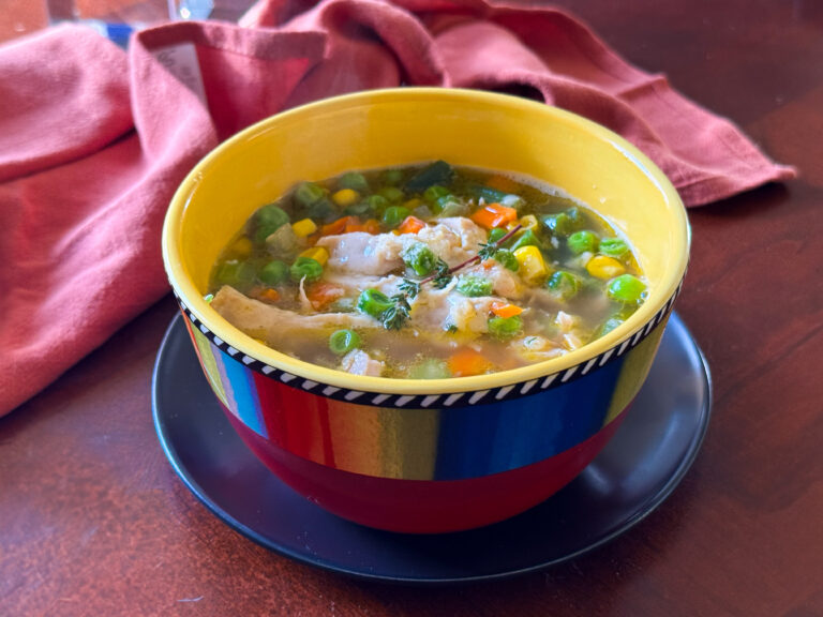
Would the shredded chicken piece at 280,317 make it through a 0.9 in-wide passage? Yes or no? Answer: yes
How much does the shredded chicken piece at 280,317 measure along its longest side? Answer: 2.0 in
What depth would a depth sensor at the camera report for the ceramic soup bowl? Answer: 12.6 in
Work out which of the green bean piece at 430,177 and the dark blue plate is closer to the camera. Answer: the dark blue plate
What's the camera's distance to the shredded chicken piece at 280,317? Answer: 15.3 in
Let's figure out how wide the ceramic soup bowl is. Answer: 5.1 in
